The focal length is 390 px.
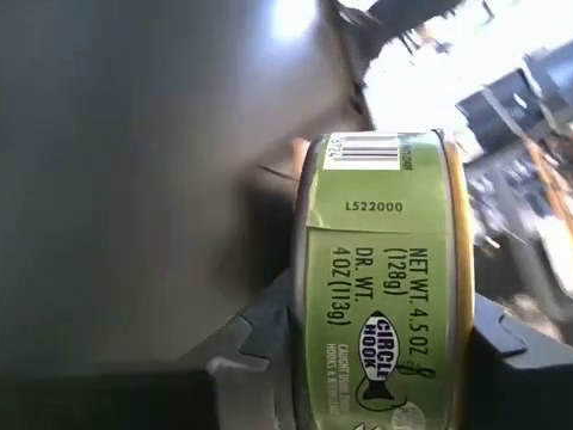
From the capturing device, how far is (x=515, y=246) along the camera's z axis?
274.4 centimetres

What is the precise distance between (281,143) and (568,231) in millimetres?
3096

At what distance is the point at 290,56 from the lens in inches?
18.63

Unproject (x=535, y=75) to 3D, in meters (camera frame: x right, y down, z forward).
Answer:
(1.982, -1.112, 2.869)

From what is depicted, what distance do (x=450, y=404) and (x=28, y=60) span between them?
0.275 meters

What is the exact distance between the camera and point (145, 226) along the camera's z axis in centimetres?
24.7

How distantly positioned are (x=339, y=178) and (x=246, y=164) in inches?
10.28

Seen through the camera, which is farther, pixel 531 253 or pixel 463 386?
pixel 531 253

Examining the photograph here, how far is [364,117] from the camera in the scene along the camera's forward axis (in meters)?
0.547

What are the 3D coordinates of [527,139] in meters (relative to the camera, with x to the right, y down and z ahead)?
(1.919, -0.607, 2.887)

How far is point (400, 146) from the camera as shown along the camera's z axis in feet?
0.285

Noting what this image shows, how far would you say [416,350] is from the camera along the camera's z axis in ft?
0.224

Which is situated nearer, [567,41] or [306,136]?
[306,136]

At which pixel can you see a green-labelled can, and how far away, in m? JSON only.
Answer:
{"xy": [383, 293], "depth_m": 0.070}

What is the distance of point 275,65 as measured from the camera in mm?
439

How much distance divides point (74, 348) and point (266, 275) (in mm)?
139

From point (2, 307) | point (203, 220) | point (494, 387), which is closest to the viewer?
point (494, 387)

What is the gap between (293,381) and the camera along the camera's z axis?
78mm
